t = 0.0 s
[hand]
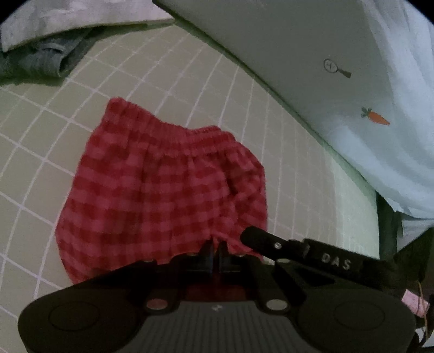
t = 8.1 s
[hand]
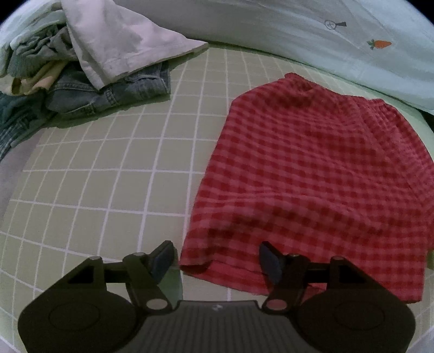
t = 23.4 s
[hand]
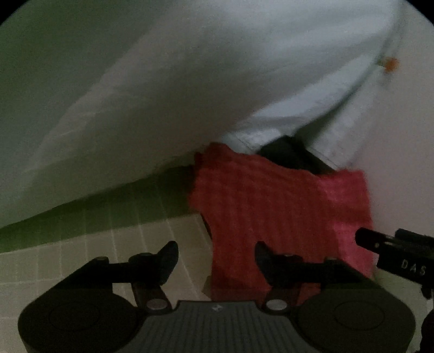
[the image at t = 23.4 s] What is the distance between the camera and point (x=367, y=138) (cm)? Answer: Approximately 29.6 centimeters.
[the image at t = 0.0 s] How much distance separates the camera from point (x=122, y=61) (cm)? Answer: Approximately 19.2 centimeters.
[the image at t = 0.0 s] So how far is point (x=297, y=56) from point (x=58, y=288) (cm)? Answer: Approximately 42.3 centimeters.
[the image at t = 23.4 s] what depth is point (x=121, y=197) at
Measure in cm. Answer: Approximately 31.2 centimeters.
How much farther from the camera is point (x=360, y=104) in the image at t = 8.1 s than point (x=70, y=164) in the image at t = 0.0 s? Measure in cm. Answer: 14.3 centimeters.
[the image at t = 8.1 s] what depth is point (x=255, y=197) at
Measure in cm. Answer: Approximately 16.2 centimeters.
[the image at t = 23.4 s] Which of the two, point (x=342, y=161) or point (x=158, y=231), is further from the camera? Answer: Point (x=342, y=161).
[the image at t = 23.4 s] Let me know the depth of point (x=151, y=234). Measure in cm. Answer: Approximately 28.1 centimeters.
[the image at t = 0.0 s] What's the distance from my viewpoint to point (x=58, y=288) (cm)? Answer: Approximately 10.5 centimeters.
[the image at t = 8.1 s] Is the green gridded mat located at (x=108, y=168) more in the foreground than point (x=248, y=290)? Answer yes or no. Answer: No.
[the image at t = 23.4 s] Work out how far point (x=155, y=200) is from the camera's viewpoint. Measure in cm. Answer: Approximately 32.6 centimeters.
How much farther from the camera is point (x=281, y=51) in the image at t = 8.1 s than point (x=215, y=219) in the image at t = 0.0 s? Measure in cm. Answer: 18.4 centimeters.
